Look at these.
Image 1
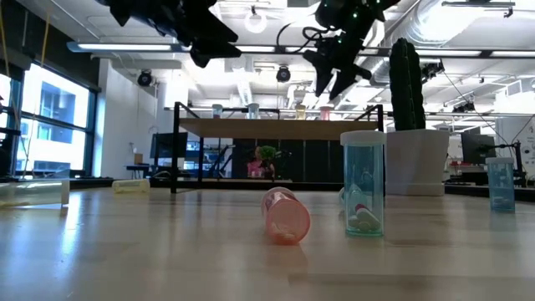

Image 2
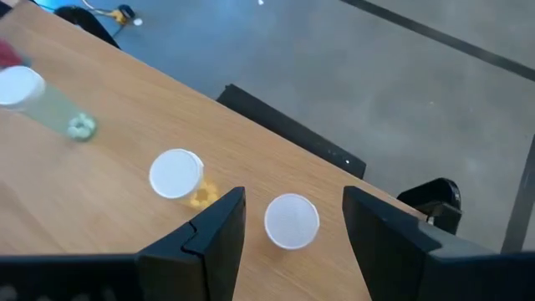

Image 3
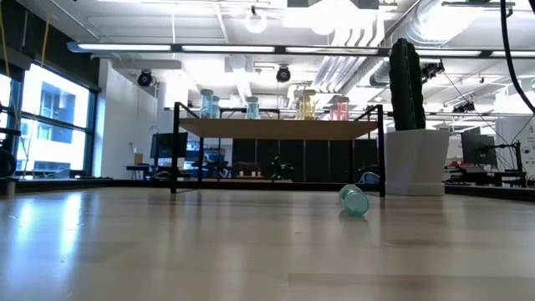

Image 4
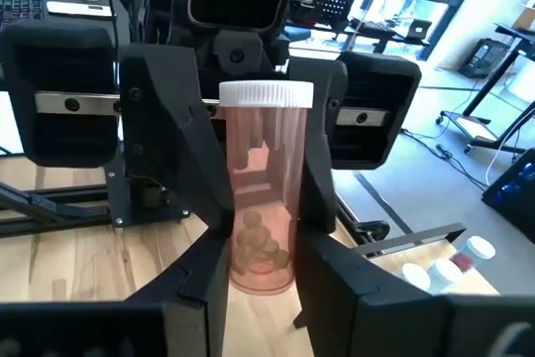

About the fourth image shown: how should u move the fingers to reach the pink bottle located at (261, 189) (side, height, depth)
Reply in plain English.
0.002 m to the left, 0.021 m up and 0.010 m back, gripper frame.

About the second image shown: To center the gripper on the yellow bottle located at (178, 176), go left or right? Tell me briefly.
That's left.

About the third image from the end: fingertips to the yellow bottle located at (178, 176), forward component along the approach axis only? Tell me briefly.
Around 0.027 m forward.

